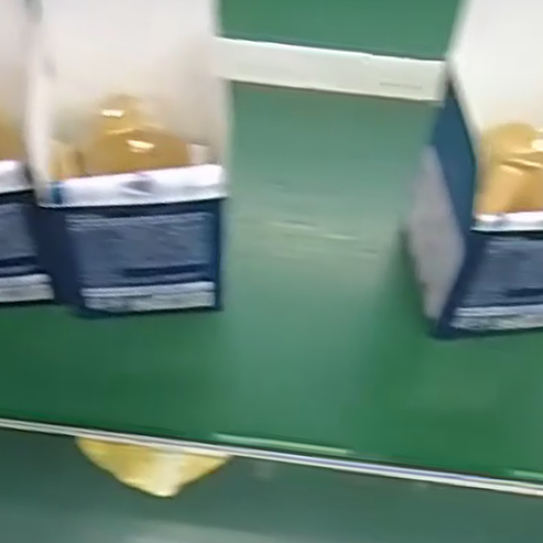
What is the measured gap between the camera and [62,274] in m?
0.411

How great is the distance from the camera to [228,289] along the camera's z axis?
0.491 metres

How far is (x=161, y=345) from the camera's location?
1.588ft

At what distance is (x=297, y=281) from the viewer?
0.494 meters

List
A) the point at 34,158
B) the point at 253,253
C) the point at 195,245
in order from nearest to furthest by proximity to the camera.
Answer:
the point at 34,158 → the point at 195,245 → the point at 253,253

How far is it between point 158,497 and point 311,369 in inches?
6.13

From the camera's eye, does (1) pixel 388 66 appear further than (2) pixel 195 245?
Yes

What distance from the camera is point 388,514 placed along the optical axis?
0.378 meters

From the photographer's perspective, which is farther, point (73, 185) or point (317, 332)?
point (317, 332)

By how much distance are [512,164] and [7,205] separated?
0.231 metres

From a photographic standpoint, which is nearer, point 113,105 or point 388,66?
point 113,105

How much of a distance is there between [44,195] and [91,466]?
0.130 metres

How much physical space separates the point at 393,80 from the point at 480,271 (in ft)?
0.617

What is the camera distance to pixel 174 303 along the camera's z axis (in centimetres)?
43.0

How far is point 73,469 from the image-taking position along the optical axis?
0.386 m

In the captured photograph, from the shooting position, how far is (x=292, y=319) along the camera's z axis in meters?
0.499

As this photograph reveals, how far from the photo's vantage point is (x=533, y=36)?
381 mm

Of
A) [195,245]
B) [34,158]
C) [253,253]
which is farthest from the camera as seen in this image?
[253,253]

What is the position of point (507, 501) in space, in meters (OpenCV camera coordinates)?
(0.107, 0.106, 0.371)

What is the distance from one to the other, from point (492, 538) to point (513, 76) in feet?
0.699

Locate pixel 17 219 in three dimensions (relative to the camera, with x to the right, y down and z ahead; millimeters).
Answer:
(-117, -23, 377)

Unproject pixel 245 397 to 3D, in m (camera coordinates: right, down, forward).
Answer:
(-0.017, 0.078, 0.503)
